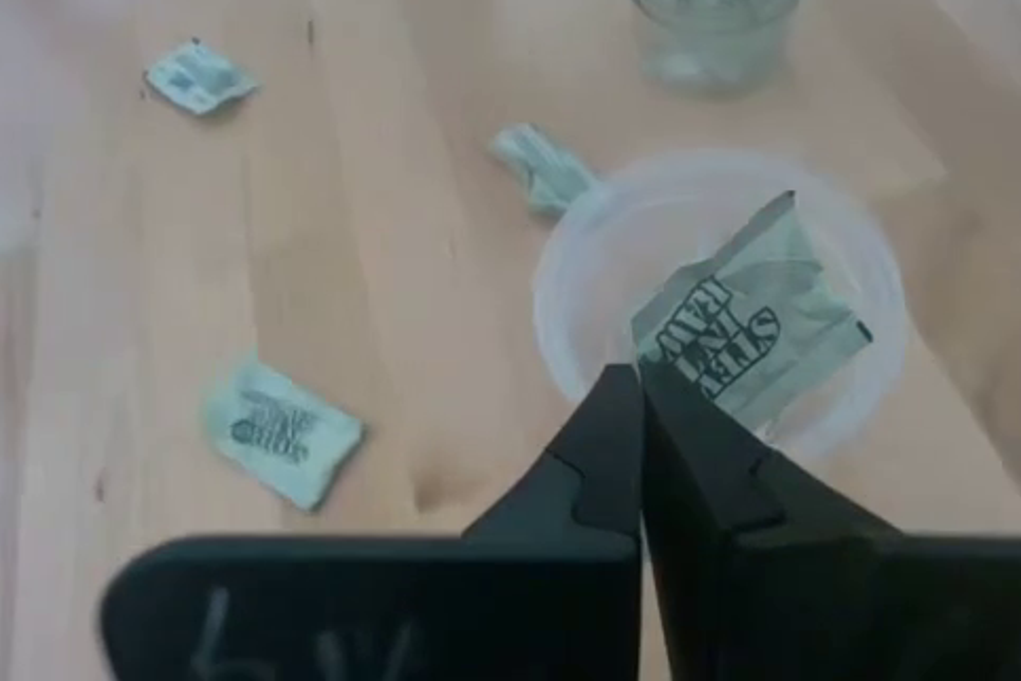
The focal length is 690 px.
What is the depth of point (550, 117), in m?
0.31
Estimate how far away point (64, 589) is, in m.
0.23
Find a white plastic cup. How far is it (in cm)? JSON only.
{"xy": [658, 216], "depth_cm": 23.7}
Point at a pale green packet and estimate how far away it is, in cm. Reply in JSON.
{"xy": [747, 322], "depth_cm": 12.1}
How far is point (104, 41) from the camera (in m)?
0.37
